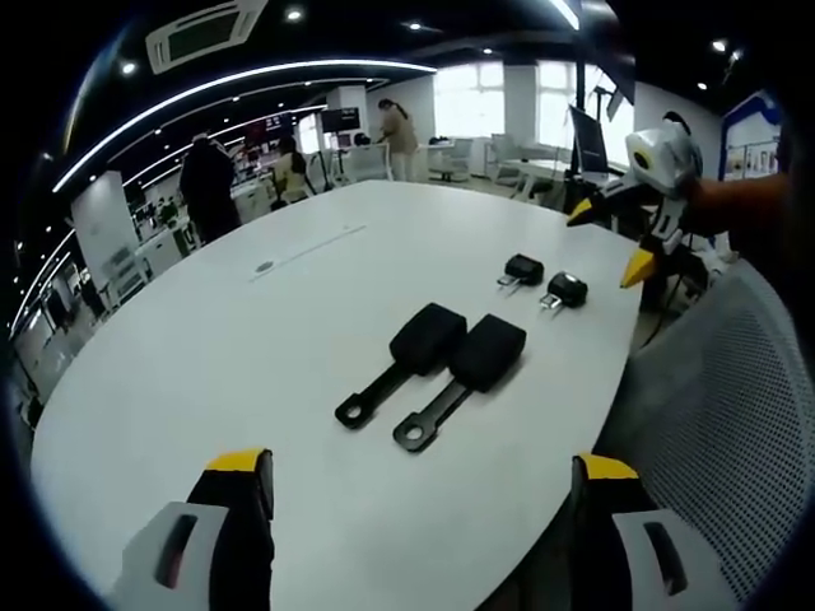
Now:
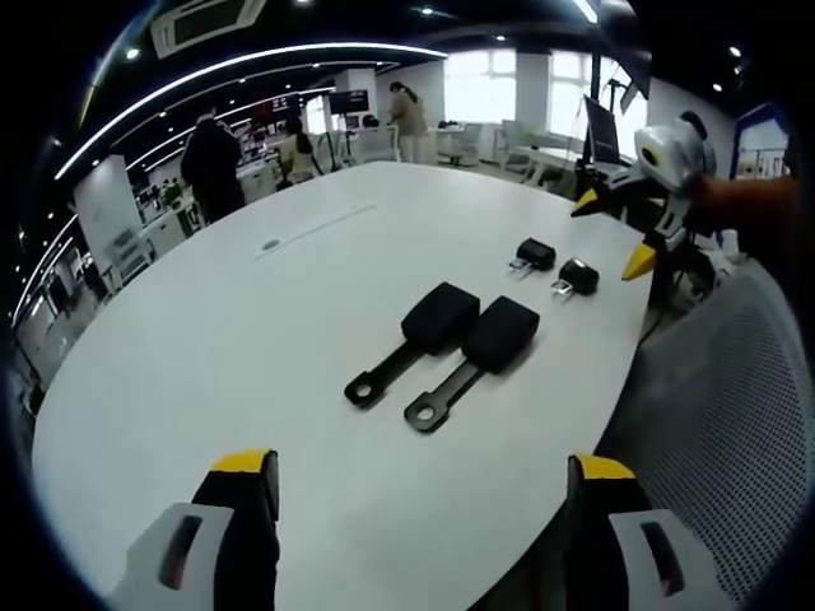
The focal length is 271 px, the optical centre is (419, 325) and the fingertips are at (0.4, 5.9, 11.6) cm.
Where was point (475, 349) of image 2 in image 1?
[462, 368]
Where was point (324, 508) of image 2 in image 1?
[318, 523]
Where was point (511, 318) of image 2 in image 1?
[498, 336]
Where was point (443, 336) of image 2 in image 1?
[431, 357]
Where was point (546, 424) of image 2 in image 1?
[536, 439]
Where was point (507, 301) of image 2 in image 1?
[493, 319]
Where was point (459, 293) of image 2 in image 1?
[445, 313]
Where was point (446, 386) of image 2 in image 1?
[434, 406]
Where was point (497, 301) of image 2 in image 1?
[483, 319]
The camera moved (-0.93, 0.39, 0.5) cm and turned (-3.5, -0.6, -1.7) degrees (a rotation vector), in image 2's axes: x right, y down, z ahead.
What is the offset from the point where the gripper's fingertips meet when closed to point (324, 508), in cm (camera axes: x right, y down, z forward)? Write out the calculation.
Same point in image 1: (318, 523)
Lens distortion: too large to triangulate
Depth: about 15.7 cm
Right of the camera: about -7.0 cm
Down from the camera: about 13.5 cm
Offset = (right, down, depth) - fingertips = (-7.0, 13.5, 15.7) - (0.4, 5.9, 11.6) = (-7.4, 7.6, 4.1) cm
Would the fingertips close on that exact spot? no
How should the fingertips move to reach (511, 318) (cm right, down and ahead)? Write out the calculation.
Same point in image 1: (498, 336)
Lens distortion: too large to triangulate
Depth: about 24.9 cm
Right of the camera: about 8.9 cm
Down from the camera: about -0.7 cm
Offset = (right, down, depth) - fingertips = (8.9, -0.7, 24.9) - (0.4, 5.9, 11.6) = (8.5, -6.6, 13.3) cm
Would the fingertips close on that exact spot? no
